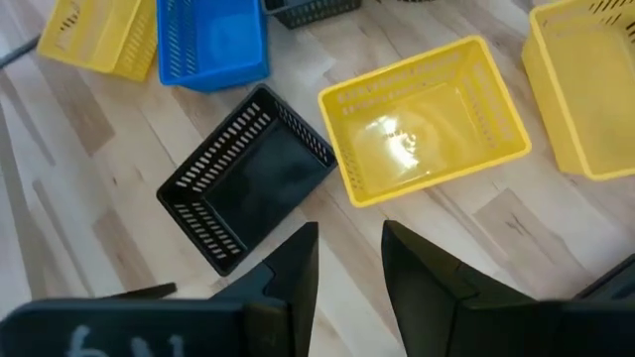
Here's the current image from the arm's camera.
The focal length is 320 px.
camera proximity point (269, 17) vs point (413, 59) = point (413, 59)
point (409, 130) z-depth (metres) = 0.334
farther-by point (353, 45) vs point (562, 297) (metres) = 0.071
